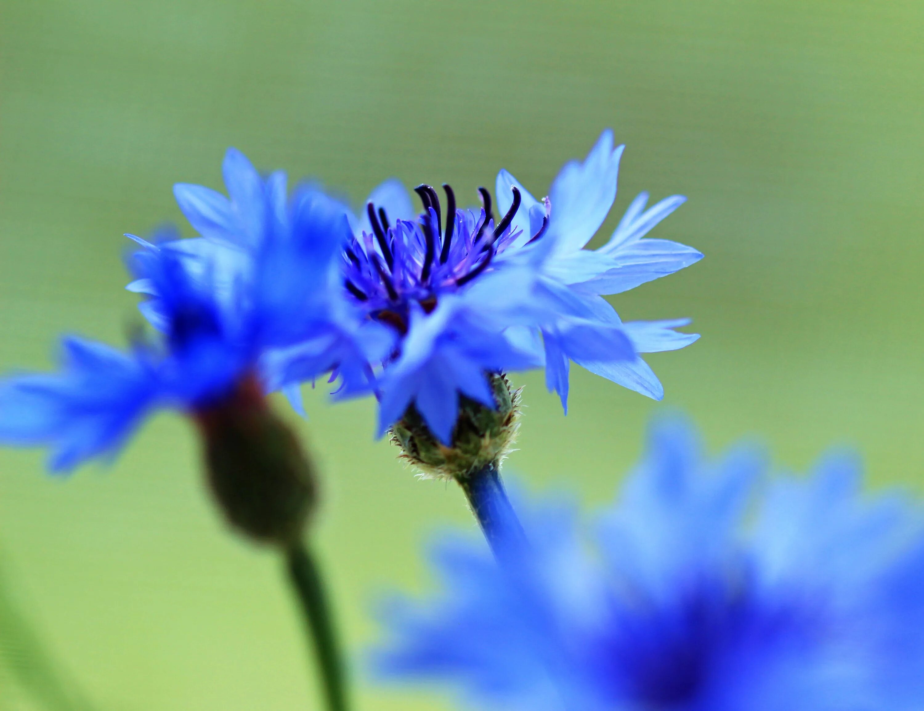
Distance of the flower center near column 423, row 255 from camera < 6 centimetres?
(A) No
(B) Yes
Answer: A
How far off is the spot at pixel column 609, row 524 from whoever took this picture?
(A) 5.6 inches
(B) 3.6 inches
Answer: B
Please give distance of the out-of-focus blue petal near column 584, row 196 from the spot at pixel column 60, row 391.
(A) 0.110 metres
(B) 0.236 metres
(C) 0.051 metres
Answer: C
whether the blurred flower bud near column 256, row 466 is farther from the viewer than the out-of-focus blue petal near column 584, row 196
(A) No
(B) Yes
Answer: A
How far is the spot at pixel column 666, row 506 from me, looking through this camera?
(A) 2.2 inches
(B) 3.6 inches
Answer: B
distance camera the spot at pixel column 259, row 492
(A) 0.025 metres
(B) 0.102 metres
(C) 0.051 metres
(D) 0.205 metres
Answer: B
